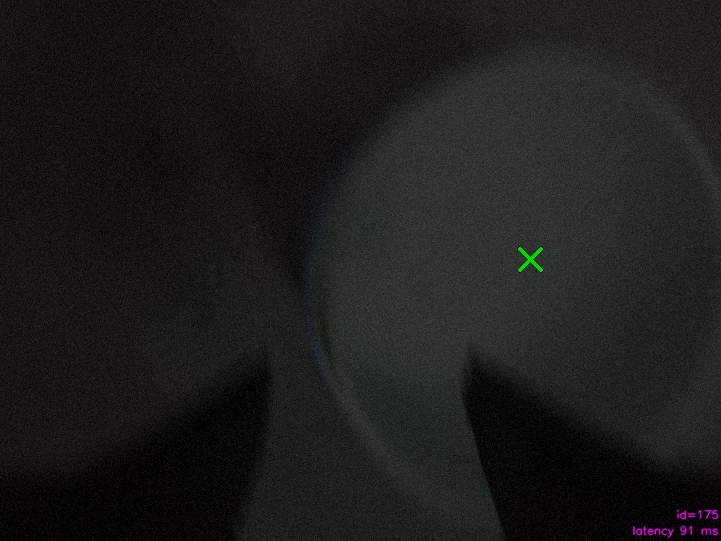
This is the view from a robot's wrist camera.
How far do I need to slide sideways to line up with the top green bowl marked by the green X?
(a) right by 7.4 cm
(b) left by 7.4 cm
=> a
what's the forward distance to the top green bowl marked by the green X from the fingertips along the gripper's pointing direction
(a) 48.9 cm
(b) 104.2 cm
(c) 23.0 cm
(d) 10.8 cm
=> d
